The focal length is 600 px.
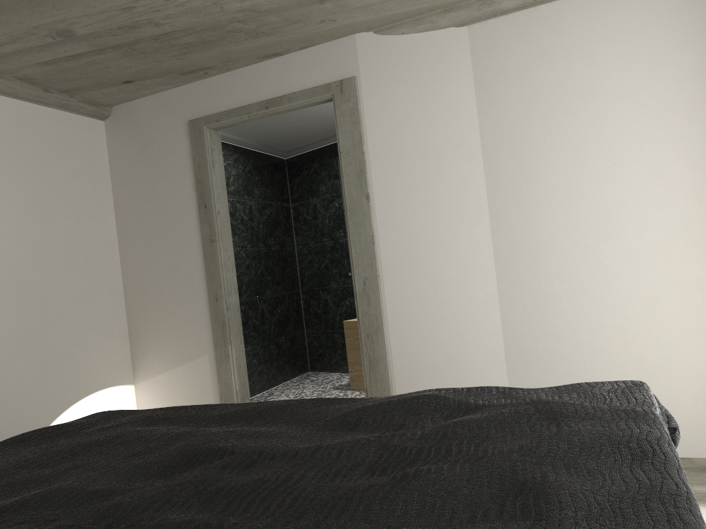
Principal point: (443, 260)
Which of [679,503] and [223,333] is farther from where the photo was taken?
[223,333]

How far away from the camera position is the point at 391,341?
155 inches

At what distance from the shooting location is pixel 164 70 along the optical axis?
13.8ft

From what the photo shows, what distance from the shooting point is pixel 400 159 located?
390 centimetres

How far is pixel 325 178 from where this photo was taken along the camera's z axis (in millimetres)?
7373

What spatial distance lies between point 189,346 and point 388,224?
6.50ft

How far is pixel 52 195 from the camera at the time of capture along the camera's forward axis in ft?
14.3

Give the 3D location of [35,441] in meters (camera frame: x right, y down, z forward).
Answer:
(-1.41, 0.63, 2.08)

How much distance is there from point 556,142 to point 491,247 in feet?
2.46

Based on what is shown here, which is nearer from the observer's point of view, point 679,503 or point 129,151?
point 679,503

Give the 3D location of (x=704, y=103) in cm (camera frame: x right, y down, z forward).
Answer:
(141, -84, 325)

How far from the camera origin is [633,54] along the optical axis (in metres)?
3.38

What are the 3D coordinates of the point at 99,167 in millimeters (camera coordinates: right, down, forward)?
(-2755, -741, 4829)

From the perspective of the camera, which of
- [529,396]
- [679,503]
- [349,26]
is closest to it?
[679,503]

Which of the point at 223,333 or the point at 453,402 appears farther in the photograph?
the point at 223,333

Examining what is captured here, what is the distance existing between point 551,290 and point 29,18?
325cm

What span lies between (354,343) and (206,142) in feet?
8.63

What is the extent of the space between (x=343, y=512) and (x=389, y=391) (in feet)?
9.30

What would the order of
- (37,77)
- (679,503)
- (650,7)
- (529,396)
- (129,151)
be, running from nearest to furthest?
1. (679,503)
2. (529,396)
3. (650,7)
4. (37,77)
5. (129,151)

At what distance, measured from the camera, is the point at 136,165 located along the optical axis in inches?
189

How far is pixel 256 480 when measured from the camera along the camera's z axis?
1.38 m

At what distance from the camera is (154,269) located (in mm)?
4782

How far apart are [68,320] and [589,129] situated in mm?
3881
